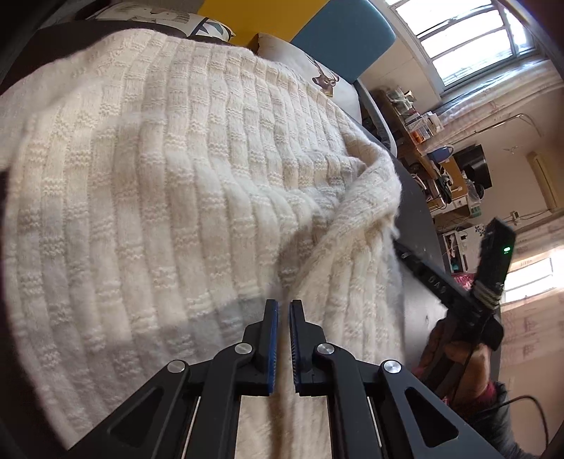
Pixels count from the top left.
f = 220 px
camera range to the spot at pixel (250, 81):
20 centimetres
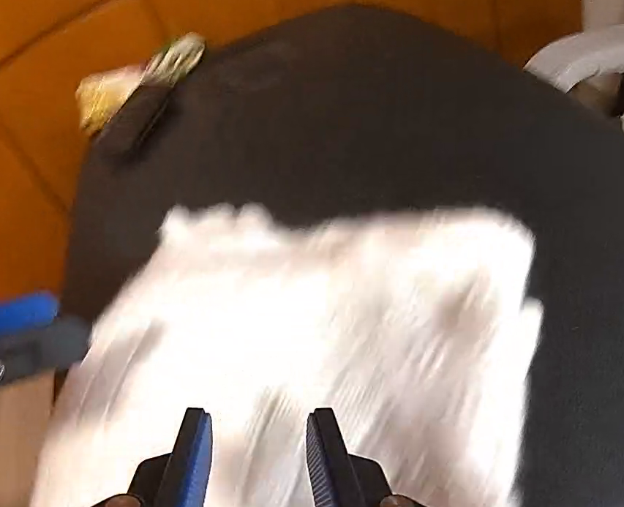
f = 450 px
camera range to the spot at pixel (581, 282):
24 centimetres
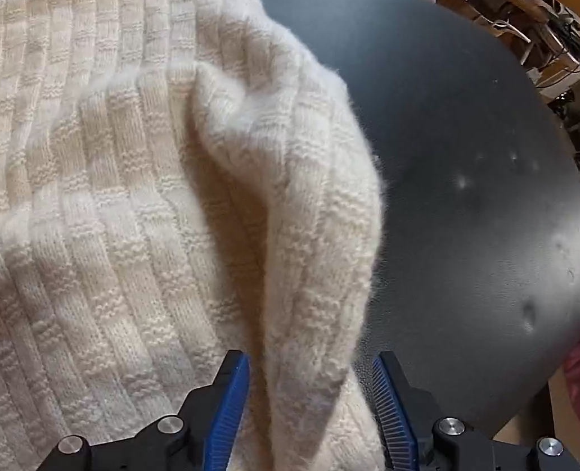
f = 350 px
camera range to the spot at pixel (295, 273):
14 centimetres
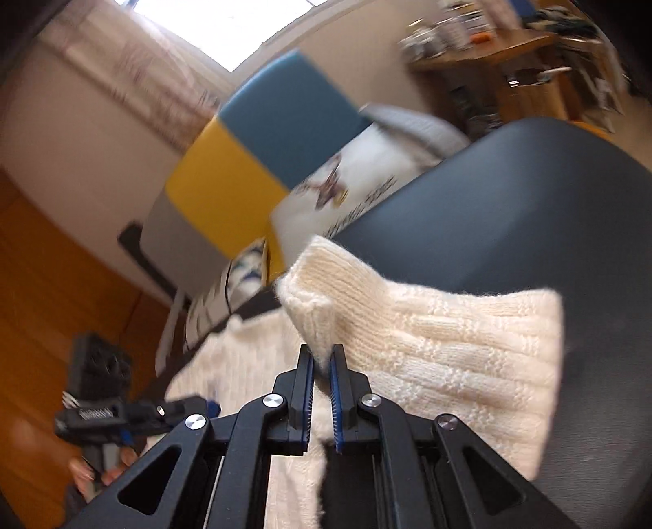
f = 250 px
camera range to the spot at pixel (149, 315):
143 centimetres
